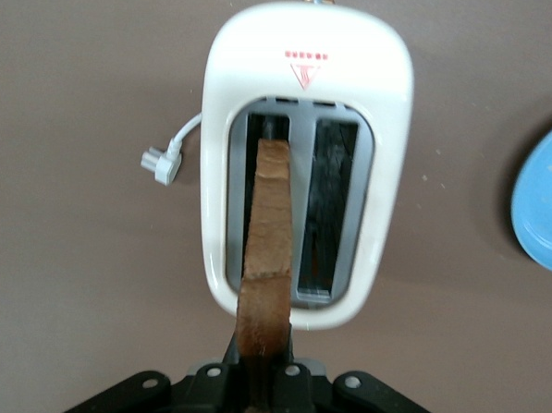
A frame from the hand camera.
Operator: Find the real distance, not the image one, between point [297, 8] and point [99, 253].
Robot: 39.5 cm
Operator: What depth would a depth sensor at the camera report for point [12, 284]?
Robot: 49.5 cm
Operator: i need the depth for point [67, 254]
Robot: 46.6 cm
